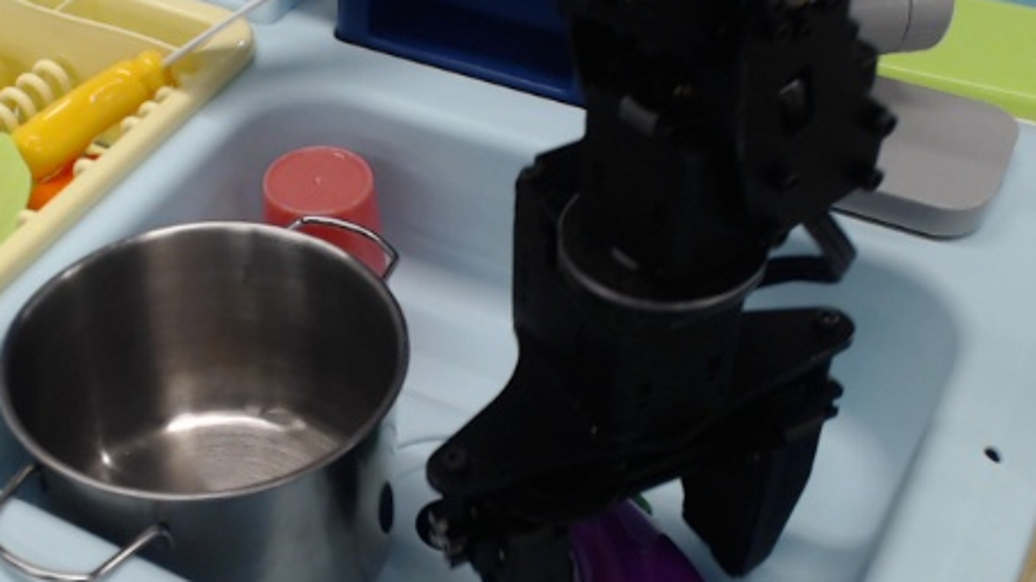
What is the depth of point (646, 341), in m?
0.268
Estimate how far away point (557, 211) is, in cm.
27.7
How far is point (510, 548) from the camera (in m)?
0.293
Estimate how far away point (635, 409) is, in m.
0.282
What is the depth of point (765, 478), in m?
0.317
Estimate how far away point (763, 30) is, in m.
0.209
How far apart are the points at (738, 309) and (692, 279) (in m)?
0.024
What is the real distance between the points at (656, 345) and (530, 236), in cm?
3.9
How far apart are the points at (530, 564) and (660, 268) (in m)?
0.076
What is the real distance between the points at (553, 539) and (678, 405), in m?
0.039
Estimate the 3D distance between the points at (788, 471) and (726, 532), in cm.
3.4
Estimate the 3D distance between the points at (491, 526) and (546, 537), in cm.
1.2
